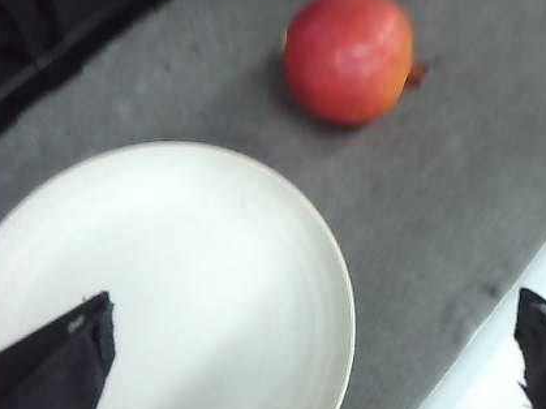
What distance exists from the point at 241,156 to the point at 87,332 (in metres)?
0.25

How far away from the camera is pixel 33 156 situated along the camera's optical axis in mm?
381

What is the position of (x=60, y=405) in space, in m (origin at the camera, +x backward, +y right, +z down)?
(-0.105, -0.035, 0.034)

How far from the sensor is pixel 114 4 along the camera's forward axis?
398mm

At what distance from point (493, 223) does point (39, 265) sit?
0.873 ft

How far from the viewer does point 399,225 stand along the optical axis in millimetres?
360

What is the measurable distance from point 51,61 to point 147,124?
7.0 cm

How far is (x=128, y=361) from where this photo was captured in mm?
329

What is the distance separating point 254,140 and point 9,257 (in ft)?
0.51

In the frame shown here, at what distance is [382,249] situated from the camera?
0.35m

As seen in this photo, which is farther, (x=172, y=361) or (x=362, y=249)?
(x=362, y=249)

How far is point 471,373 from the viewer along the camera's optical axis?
1.079 feet

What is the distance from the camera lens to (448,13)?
422mm

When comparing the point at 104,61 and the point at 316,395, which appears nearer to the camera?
the point at 316,395

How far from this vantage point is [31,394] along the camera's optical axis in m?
0.10

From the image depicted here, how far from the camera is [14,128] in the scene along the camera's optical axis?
389mm

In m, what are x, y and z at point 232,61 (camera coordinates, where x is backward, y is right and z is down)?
(-0.408, -0.028, -0.099)

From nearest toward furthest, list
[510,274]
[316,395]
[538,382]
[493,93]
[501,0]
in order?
[538,382] → [316,395] → [510,274] → [493,93] → [501,0]

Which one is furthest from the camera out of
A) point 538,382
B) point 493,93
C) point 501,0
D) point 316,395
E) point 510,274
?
point 501,0

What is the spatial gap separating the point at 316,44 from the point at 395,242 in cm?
12.7

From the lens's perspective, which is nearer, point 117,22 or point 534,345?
point 534,345

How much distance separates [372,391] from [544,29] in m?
0.29

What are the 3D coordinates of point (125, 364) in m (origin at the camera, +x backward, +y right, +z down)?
(-0.329, -0.078, 0.084)
